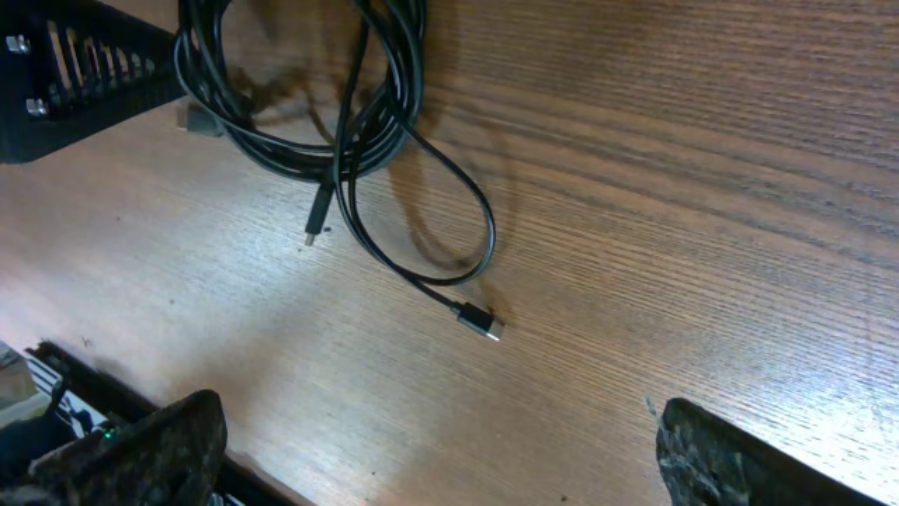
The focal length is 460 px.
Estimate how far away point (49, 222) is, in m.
0.434
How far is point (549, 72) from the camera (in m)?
0.176
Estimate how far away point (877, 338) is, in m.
0.153
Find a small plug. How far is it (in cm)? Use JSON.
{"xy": [479, 321], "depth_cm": 22.2}
